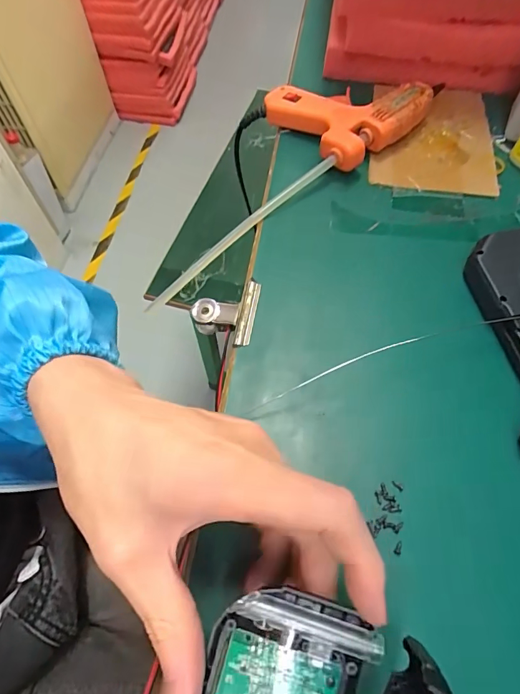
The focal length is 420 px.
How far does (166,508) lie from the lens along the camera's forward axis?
159 mm

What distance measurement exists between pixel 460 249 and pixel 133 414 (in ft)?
0.86

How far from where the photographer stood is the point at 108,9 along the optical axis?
4.491ft

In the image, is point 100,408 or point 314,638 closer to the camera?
point 314,638

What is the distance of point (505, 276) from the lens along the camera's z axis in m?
0.27

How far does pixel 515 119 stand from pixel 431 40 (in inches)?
4.16

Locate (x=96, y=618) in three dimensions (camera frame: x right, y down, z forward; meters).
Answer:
(-0.141, 0.234, 0.365)

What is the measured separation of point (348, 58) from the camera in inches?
16.15

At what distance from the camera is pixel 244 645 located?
0.541 ft

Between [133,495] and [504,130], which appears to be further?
[504,130]

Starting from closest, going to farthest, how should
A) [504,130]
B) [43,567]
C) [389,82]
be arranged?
1. [43,567]
2. [504,130]
3. [389,82]

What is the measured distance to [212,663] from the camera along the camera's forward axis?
0.17 metres

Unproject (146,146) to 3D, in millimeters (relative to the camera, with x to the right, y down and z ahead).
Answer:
(-405, -714, 1506)

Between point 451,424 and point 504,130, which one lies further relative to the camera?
point 504,130

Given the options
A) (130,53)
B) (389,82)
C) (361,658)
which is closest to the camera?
(361,658)

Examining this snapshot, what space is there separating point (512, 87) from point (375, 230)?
9.36 inches

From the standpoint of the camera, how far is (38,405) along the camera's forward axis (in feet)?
0.67

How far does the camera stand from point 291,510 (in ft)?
0.49

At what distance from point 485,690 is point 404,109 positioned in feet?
1.28

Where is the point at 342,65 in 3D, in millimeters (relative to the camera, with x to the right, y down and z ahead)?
(82, -279, 420)

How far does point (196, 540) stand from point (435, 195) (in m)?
0.31

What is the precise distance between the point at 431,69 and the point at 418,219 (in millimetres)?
187

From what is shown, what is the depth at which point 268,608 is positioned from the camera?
165 millimetres
